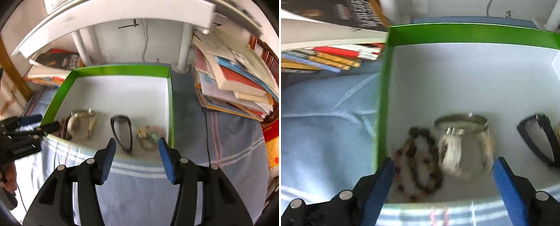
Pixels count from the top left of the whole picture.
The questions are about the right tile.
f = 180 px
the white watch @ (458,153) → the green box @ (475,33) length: 16.0 cm
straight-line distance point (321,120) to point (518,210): 26.0 cm
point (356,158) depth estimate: 21.5 cm
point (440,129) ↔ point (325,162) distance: 15.6 cm
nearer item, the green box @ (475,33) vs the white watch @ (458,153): The white watch
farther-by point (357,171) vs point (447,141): 3.1 cm
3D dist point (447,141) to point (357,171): 11.8 cm
